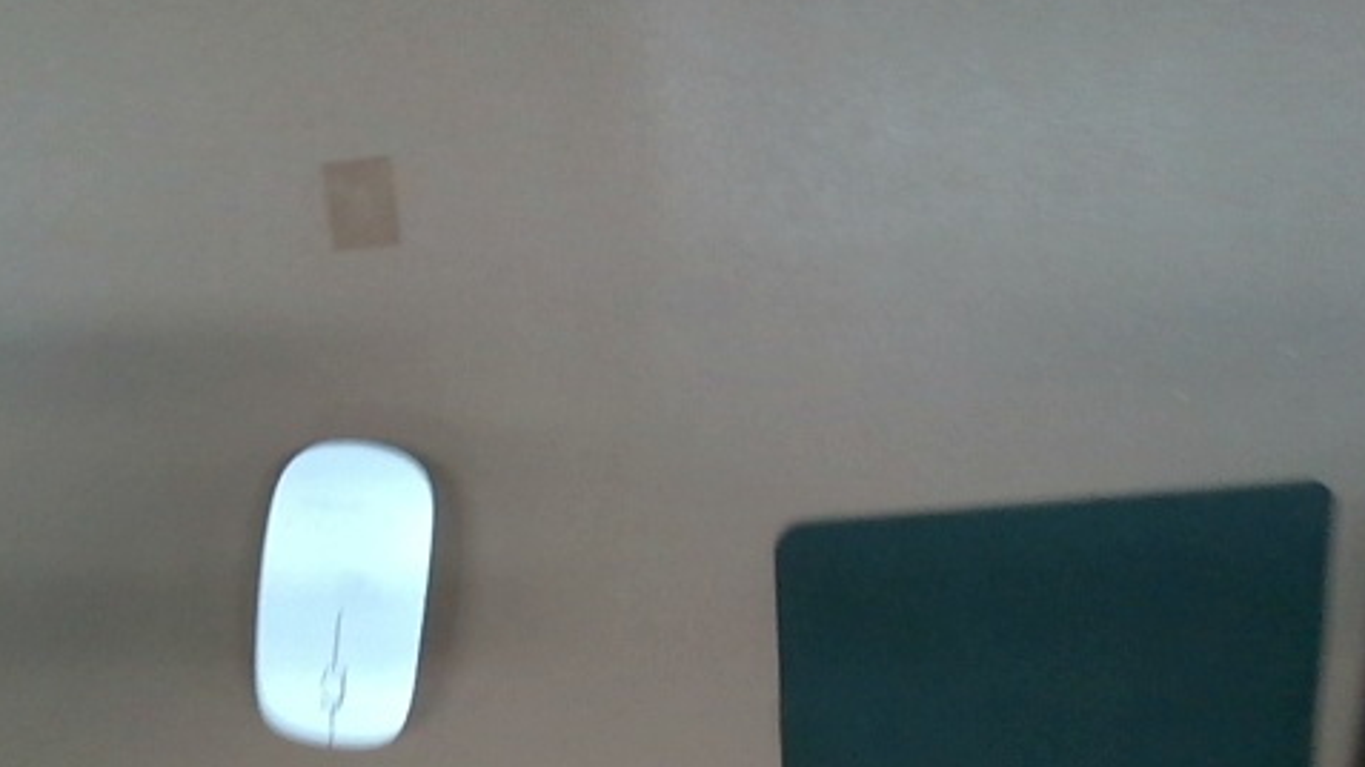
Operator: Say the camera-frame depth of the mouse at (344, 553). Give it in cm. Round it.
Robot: 39 centimetres
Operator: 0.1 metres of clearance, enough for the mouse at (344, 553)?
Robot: yes
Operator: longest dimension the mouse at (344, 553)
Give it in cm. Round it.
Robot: 11 centimetres
